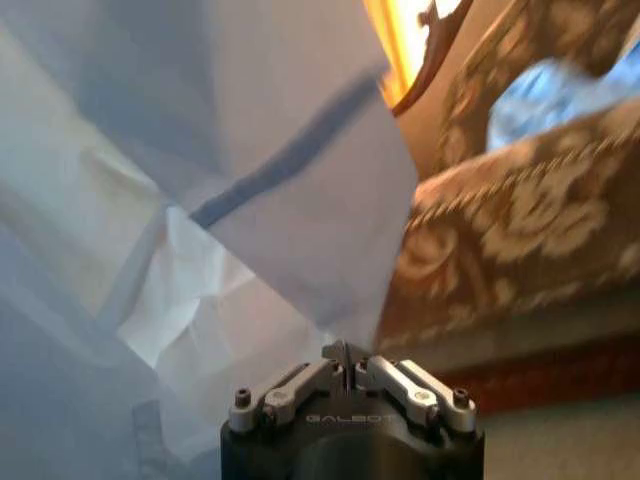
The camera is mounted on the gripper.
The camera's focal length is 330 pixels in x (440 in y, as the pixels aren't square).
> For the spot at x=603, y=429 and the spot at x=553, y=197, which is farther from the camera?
the spot at x=603, y=429
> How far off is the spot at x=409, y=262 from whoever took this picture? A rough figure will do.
64 centimeters
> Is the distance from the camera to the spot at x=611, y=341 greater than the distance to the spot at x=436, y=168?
no
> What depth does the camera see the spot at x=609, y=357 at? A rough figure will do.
62 centimeters
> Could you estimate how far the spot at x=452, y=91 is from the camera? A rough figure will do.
118 centimeters
